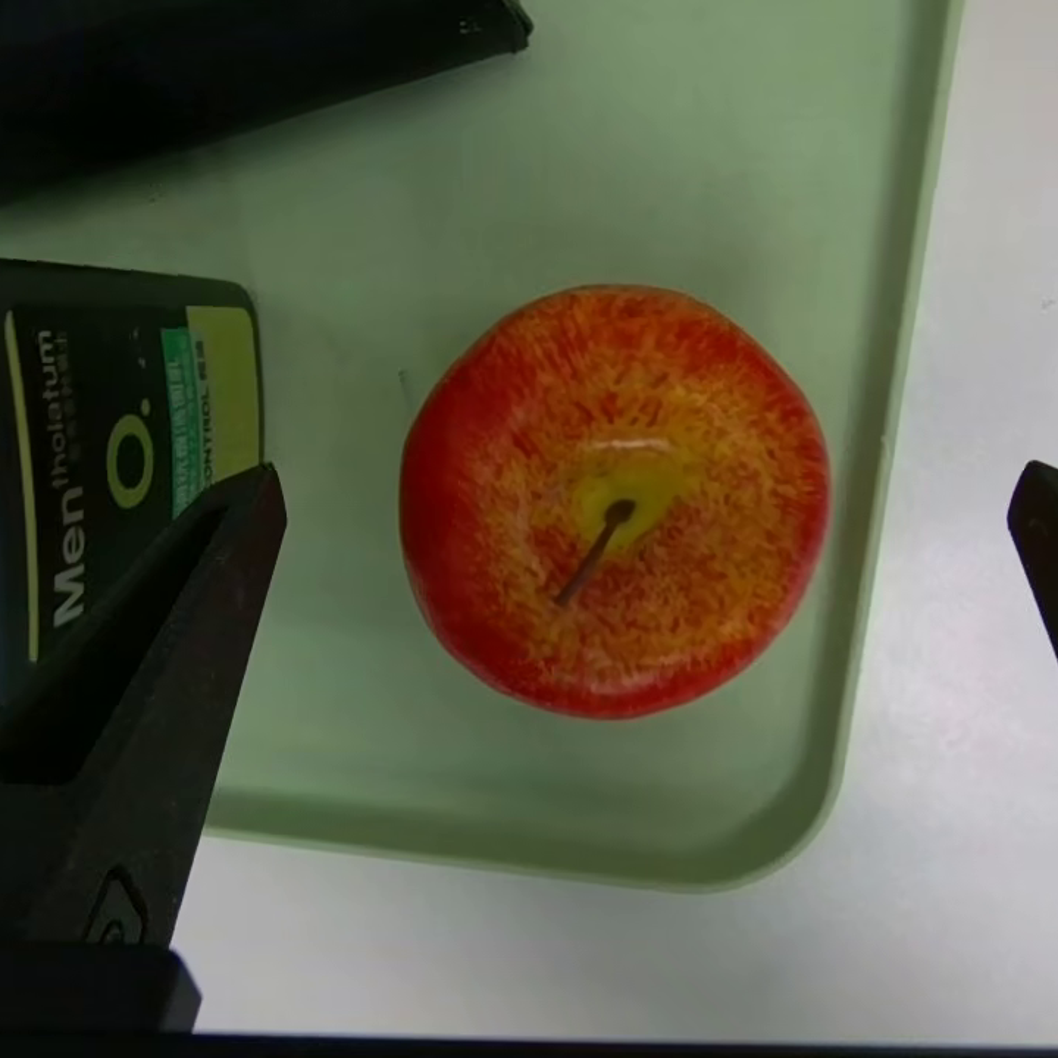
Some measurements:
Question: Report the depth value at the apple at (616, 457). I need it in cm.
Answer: Roughly 15.4cm.

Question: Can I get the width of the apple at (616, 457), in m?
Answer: I'd put it at 0.070m.

